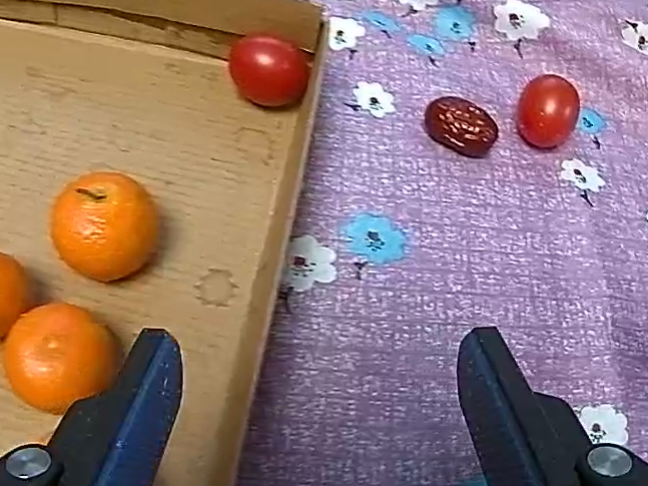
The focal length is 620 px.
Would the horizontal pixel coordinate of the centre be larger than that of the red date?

no

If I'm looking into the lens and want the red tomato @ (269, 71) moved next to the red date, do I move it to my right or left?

left

